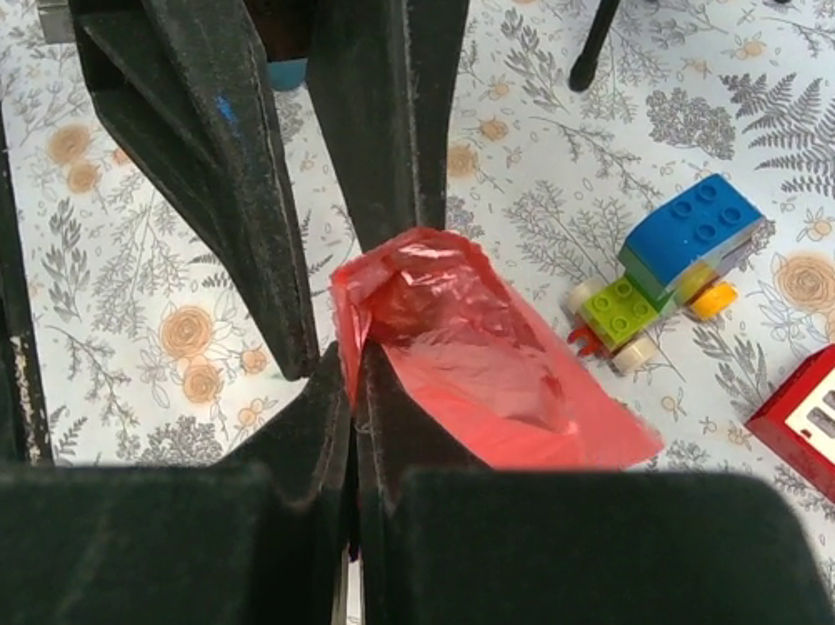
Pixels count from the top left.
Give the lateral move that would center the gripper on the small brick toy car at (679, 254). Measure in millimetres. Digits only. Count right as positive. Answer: 157
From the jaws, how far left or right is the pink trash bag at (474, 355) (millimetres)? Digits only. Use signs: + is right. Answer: 25
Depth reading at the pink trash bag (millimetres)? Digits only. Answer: 137
